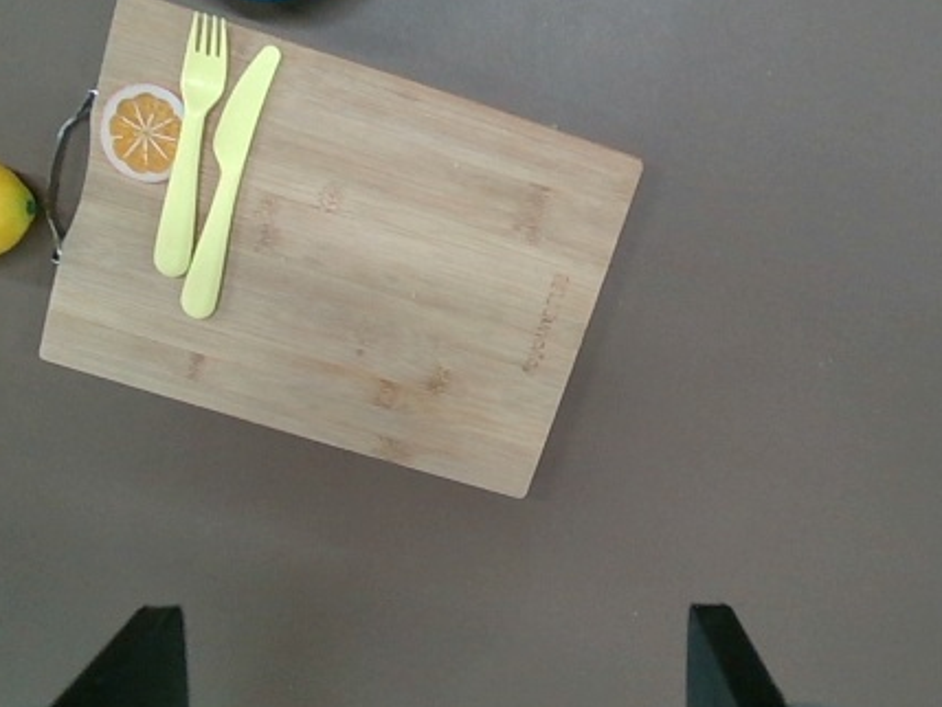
Q: how far should the hand go to the side and up or down to be in front of the orange at [141, 121]
A) 19.9 centimetres to the left; 13.9 centimetres down
B) 19.9 centimetres to the left; 13.9 centimetres up
C) 19.9 centimetres to the right; 13.9 centimetres up
D) 19.9 centimetres to the right; 13.9 centimetres down
A: B) 19.9 centimetres to the left; 13.9 centimetres up
Q: How far does the yellow knife at [238, 121] sit from the gripper fingertips?
A) 14.4 centimetres
B) 40.8 centimetres
C) 20.4 centimetres
D) 28.9 centimetres
A: B) 40.8 centimetres
Q: How far in the gripper's pointing direction does the orange at [141, 121] lie beyond the fingertips?
A) 3.6 centimetres
B) 35.3 centimetres
C) 7.7 centimetres
D) 16.5 centimetres
A: B) 35.3 centimetres
